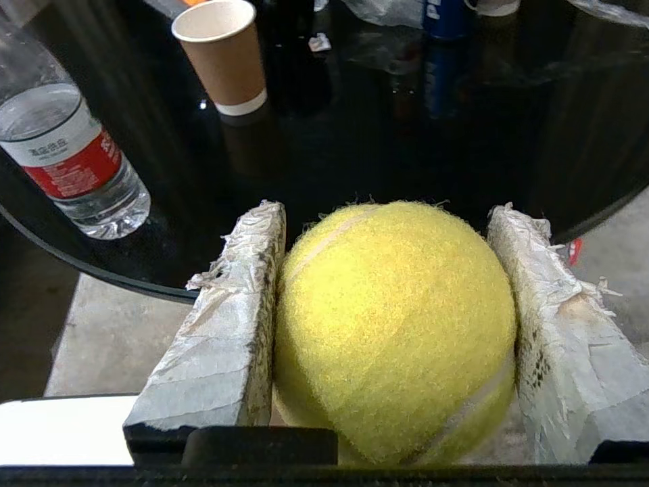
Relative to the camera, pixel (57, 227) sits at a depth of 41 cm.
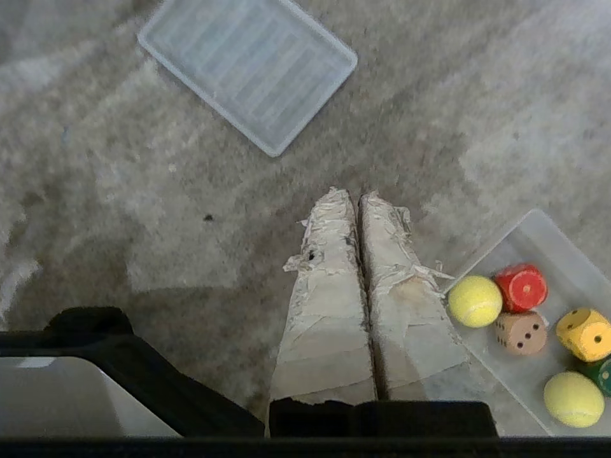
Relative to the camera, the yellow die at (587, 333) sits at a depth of 48 cm.
